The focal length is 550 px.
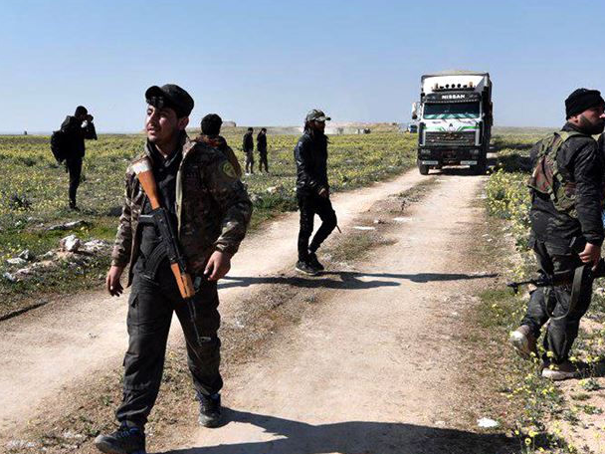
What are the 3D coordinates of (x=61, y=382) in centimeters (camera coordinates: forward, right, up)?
(503, -213, -138)

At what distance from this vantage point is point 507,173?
74.9ft

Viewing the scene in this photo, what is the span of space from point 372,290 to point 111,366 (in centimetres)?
374

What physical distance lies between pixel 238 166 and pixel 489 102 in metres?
24.0

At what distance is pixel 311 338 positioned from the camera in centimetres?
603

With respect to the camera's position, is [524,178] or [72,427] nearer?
[72,427]

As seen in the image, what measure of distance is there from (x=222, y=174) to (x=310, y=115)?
4471mm

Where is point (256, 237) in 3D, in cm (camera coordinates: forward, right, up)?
(1153, -95, -22)

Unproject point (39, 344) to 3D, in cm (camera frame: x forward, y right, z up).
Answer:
(594, -274, -123)

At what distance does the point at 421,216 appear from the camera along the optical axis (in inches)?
550

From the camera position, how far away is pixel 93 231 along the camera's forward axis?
37.7 feet

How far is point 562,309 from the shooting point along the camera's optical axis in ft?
15.2

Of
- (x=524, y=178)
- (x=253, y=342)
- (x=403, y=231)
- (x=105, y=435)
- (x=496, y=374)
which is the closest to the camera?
(x=105, y=435)

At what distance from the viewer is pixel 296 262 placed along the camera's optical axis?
9.38 metres

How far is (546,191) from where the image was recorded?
15.0ft

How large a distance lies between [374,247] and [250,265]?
8.62ft

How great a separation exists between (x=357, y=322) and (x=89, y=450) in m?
3.38

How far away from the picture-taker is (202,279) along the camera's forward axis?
3.75m

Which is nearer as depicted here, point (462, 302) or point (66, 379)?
point (66, 379)

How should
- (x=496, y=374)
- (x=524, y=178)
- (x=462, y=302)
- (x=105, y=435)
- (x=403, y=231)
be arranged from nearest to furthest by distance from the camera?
(x=105, y=435)
(x=496, y=374)
(x=462, y=302)
(x=403, y=231)
(x=524, y=178)

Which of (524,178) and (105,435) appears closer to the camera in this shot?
(105,435)

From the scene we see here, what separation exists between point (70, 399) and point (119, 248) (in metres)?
1.56

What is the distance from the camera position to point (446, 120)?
2380 centimetres
